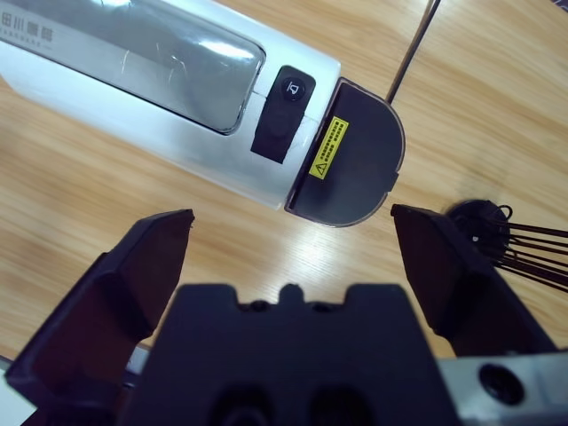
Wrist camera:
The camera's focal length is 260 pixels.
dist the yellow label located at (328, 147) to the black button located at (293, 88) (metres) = 0.07
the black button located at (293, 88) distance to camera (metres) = 0.14
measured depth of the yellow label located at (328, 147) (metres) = 0.20
